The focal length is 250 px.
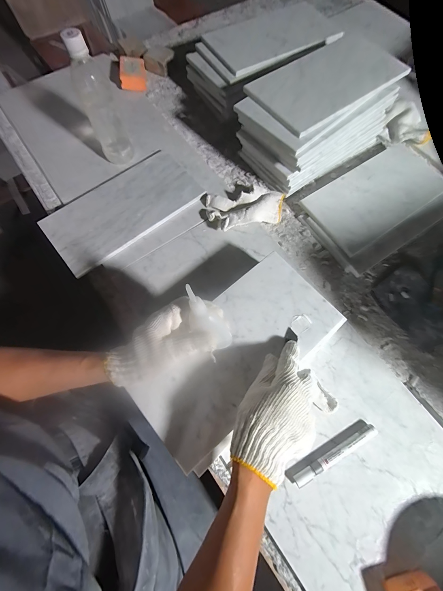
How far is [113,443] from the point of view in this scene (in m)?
0.357

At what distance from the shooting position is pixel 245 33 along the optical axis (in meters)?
0.565

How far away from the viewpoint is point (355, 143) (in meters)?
0.562

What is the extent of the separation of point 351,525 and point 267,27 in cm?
96.0

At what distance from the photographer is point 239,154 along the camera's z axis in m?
0.581

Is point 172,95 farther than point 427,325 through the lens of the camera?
Yes

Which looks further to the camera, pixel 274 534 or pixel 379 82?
pixel 379 82

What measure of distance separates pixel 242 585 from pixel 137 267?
1.437 feet

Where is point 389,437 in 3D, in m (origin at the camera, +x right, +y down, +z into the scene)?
(0.261, 0.221, 0.386)

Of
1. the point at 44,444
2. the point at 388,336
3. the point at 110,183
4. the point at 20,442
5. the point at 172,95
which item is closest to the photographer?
the point at 20,442

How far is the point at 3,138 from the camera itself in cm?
60.9

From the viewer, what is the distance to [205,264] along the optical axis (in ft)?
1.554

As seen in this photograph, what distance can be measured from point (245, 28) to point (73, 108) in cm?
44.9

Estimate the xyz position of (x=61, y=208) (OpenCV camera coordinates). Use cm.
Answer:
(-32.5, -17.8, 50.5)

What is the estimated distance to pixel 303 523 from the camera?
0.346 meters

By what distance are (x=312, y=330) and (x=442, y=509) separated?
315 millimetres

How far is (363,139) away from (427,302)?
1.292 feet

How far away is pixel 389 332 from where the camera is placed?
451 millimetres

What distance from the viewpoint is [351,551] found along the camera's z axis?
33.8cm

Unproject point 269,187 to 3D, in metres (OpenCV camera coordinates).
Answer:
(0.105, -0.239, 0.548)

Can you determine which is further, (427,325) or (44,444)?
(427,325)

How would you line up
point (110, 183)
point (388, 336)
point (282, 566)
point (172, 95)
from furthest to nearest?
1. point (172, 95)
2. point (110, 183)
3. point (388, 336)
4. point (282, 566)

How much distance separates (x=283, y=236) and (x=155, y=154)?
0.345 m
